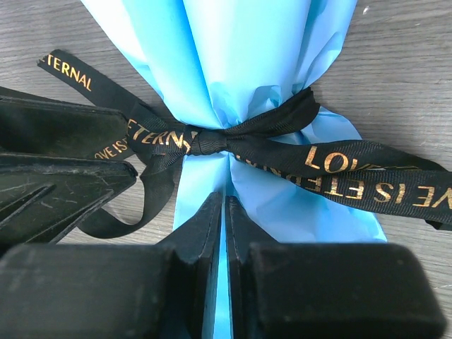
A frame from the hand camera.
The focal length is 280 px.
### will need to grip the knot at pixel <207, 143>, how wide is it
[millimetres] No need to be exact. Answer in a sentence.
A gripper closing on the knot at pixel <207, 143> needs an opening of about 11 mm.

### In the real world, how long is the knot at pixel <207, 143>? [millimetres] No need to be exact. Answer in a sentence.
The longest measurement of the knot at pixel <207, 143> is around 17 mm.

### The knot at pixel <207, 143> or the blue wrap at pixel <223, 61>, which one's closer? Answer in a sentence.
Of the blue wrap at pixel <223, 61> and the knot at pixel <207, 143>, the one in front from the camera's view is the blue wrap.

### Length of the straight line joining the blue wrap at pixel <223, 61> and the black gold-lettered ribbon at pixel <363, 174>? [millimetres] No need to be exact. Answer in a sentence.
The 3D distance between the blue wrap at pixel <223, 61> and the black gold-lettered ribbon at pixel <363, 174> comes to 73 mm.

